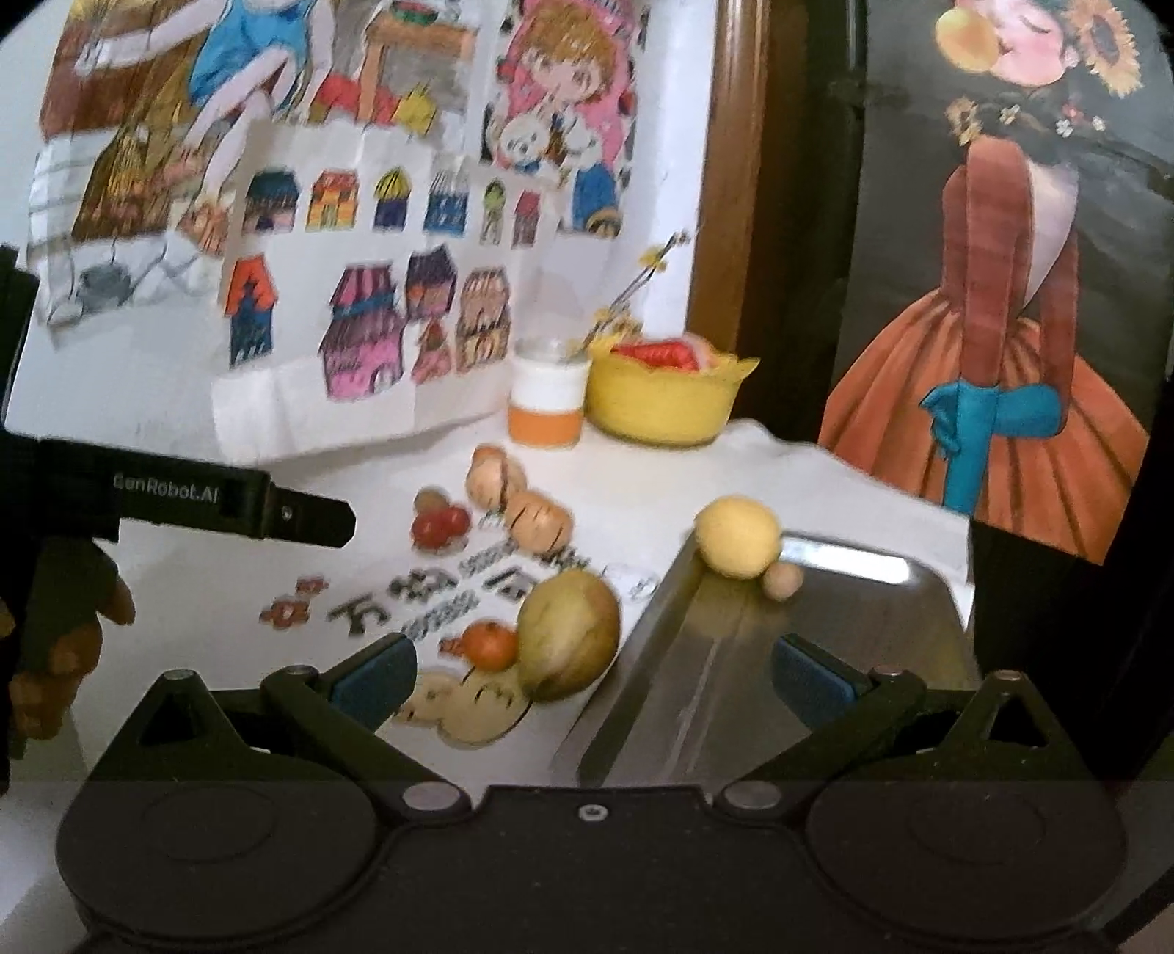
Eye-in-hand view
(1) Not the length, the width: how wide is the orange-and-white cup at (x=548, y=389)?
a: 0.041 meters b: 0.077 meters
Solution: b
(2) Actual length of the orange-and-white cup at (x=548, y=389), please.
a: 0.119 meters b: 0.081 meters
Solution: a
(3) What is the true 3D distance from the orange-and-white cup at (x=548, y=389) to the yellow bowl at (x=633, y=402)?
a: 0.094 meters b: 0.044 meters c: 0.020 meters
Solution: a
